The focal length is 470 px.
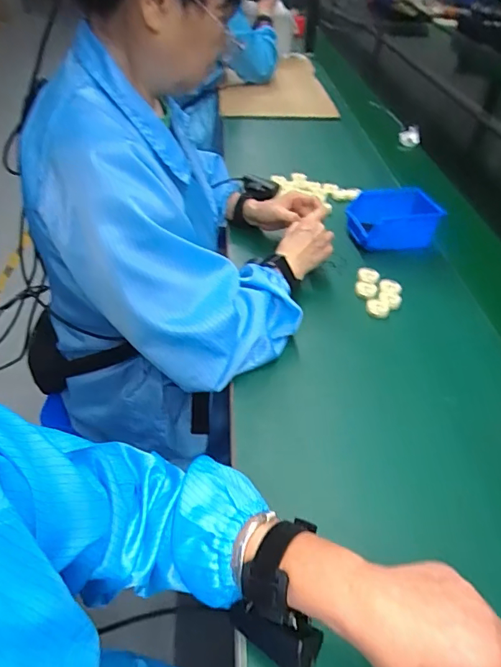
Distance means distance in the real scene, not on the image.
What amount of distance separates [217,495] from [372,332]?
15.41 inches

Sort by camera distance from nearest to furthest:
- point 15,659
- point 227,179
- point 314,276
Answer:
point 15,659 < point 314,276 < point 227,179

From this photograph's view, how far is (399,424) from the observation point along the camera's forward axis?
577 mm

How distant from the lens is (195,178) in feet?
2.20

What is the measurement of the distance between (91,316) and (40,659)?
472 millimetres

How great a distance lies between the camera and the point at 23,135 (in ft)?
1.85

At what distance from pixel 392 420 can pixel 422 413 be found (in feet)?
0.13

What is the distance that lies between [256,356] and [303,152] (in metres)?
0.96

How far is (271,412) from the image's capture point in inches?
22.85

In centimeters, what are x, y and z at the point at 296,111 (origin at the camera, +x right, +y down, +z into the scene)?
(13.0, -63.4, 133.4)

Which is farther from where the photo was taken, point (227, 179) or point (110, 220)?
point (227, 179)

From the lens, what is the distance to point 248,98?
4.707 ft

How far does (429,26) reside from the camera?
7.388 ft

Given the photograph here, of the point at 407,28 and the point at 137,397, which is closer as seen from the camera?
the point at 137,397

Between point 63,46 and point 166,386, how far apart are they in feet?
1.55

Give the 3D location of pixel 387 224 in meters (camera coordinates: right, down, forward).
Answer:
(0.234, -0.186, 0.797)

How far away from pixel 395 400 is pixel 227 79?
3.970 feet

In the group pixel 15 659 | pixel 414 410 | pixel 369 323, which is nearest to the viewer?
pixel 15 659

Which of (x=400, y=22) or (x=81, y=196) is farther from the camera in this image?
(x=400, y=22)

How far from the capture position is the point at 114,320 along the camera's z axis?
59.8cm

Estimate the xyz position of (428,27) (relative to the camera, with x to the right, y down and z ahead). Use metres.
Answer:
(0.860, -1.478, 2.257)

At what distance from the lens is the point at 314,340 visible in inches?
25.89

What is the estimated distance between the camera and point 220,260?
0.59 meters
